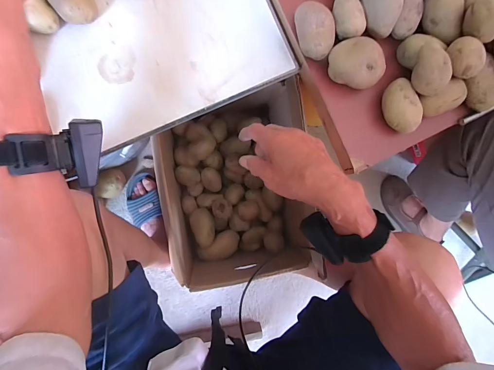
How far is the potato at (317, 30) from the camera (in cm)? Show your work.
Opposite edges: (309, 0), (320, 60)
Real span ≈ 8.8 cm
Span in the image = √((320 - 309)² + (60 - 0)²) = 61 px
Focal length ≈ 290 px
Distance = focal length · real span / span in the image = 290 · 8.8 / 61 = 41.8 cm
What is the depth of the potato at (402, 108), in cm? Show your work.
Opposite edges: (402, 77), (402, 133)
Real span ≈ 8.5 cm
Span in the image = 133 - 77 = 56 px
Distance = focal length · real span / span in the image = 290 · 8.5 / 56 = 44.0 cm
